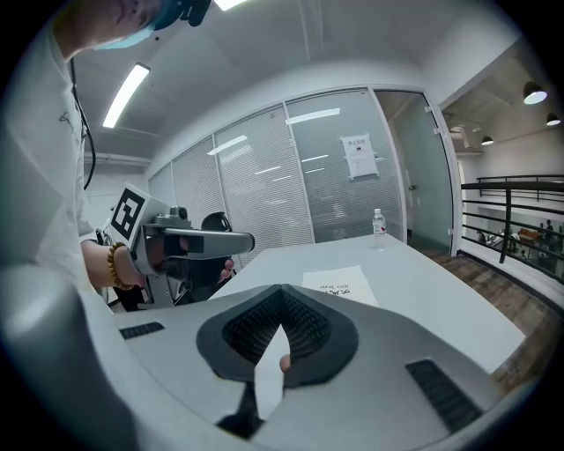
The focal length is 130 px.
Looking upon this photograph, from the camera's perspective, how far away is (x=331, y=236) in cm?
150.8

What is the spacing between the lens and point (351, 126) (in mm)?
1221

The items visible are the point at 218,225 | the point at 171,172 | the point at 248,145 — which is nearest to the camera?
the point at 218,225

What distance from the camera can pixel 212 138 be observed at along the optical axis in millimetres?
1640

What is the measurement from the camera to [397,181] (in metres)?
1.22

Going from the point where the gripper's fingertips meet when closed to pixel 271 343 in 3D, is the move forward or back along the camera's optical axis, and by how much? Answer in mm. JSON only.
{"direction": "forward", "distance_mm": 177}

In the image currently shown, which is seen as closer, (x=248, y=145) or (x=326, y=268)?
(x=326, y=268)

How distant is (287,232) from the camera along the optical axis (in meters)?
1.62

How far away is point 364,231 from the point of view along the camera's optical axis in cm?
140.7

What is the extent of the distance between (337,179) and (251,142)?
1.15 m

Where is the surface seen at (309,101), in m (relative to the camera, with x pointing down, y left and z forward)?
(-1.482, -0.336, 1.268)

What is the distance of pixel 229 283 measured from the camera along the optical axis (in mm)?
655

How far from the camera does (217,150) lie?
166.4cm

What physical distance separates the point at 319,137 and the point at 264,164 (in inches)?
28.11

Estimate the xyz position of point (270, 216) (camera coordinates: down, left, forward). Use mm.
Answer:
(-93, 148, 1645)

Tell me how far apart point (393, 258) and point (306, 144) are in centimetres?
140.3

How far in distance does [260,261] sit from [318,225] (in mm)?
875

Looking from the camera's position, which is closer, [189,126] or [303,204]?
[303,204]

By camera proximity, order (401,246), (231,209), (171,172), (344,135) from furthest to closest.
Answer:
(171,172)
(231,209)
(344,135)
(401,246)

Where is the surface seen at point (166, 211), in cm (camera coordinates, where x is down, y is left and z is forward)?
(-1.7, 16.9, 15.9)

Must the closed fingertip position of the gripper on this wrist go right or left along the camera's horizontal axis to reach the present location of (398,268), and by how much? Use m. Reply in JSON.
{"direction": "right", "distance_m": 0.500}

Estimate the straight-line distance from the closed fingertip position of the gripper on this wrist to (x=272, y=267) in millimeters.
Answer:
689

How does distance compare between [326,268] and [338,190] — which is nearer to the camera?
[326,268]

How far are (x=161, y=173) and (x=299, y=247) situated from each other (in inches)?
118.73

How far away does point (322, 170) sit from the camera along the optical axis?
4.598ft

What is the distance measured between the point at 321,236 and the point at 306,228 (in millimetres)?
201

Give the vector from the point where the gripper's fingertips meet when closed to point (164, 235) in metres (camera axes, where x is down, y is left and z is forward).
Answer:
(-0.039, 0.128, 0.017)
